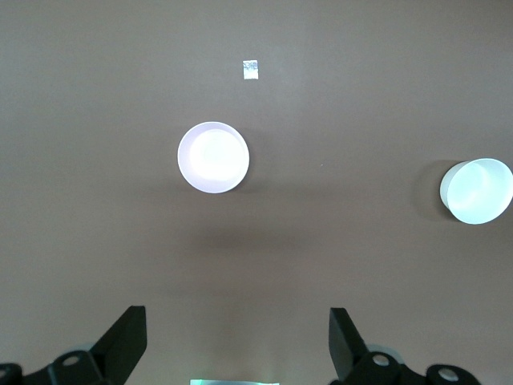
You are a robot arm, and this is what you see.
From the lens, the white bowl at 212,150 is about 0.55 m away.
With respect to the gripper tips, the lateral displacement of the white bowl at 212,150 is 0.07 m to the left.
